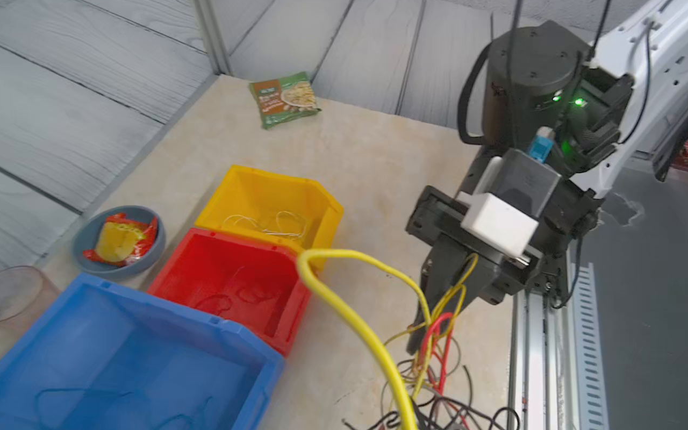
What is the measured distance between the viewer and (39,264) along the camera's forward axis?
60.8 centimetres

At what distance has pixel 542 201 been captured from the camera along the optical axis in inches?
6.69

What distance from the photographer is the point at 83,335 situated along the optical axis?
0.47 m

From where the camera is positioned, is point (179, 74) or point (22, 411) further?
point (179, 74)

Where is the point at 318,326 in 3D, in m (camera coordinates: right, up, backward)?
(-0.032, -0.151, -0.517)

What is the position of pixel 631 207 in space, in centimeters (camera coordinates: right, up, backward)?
(55.1, 1.5, -61.1)

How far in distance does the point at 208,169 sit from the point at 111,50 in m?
0.23

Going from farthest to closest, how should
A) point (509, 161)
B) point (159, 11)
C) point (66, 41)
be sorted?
point (159, 11) → point (66, 41) → point (509, 161)

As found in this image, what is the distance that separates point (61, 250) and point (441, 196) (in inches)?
24.26

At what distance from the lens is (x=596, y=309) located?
1.639 ft

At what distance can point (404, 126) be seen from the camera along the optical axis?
77.1cm

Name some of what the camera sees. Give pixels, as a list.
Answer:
- yellow cable (350, 317)

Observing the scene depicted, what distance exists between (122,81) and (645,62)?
78.0cm

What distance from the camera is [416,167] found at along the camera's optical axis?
0.70m

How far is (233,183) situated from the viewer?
0.61m

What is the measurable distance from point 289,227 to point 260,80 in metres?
0.43

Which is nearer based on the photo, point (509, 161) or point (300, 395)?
point (509, 161)

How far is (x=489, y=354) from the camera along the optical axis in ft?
1.56
